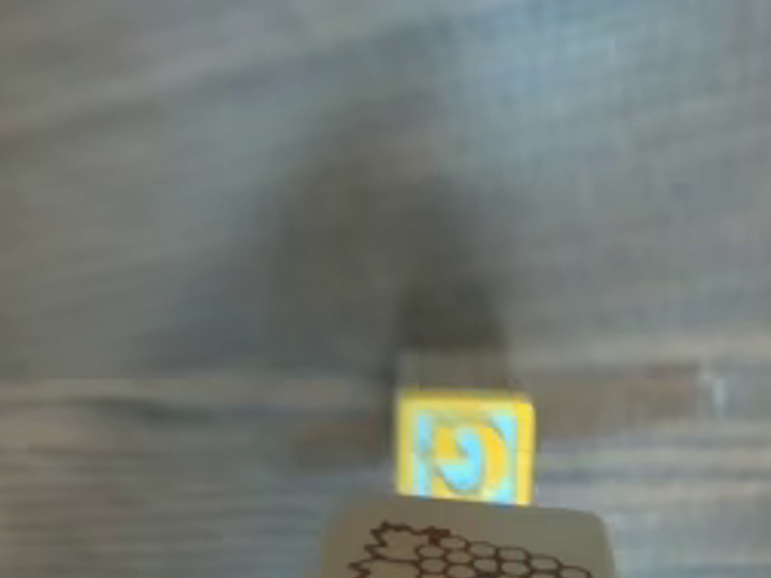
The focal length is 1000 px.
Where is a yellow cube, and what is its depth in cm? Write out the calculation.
Location: (463, 438)
Edges: (396, 448), (533, 448)
Size in pixels = 533 − 396 = 137 px
Actual size ≈ 3.1 cm
Distance from the camera = focal length × actual size ÷ size in pixels = 1000 × 3.1 ÷ 137 = 22.6 cm
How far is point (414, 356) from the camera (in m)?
0.278
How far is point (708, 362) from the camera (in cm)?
27.9
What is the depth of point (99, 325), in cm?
27.5
